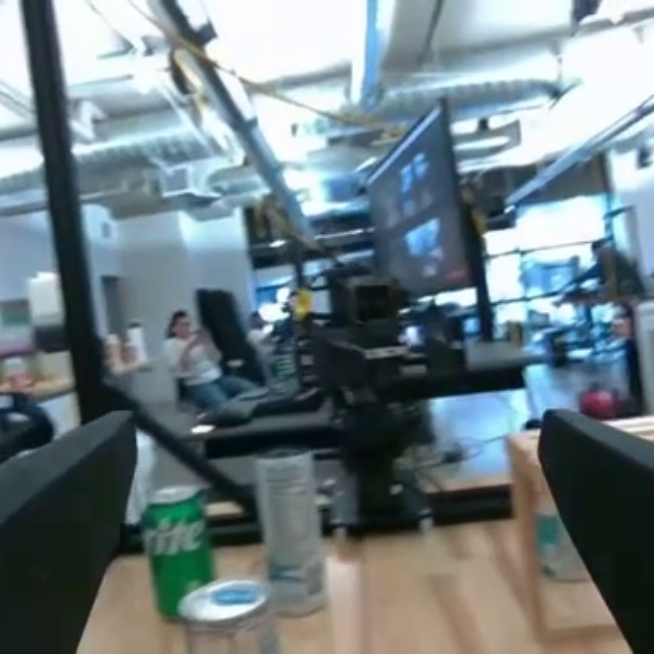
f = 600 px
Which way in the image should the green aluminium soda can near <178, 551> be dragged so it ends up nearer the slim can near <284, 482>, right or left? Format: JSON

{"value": "right"}

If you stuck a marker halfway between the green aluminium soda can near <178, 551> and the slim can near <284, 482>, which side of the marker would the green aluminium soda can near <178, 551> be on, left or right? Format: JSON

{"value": "left"}

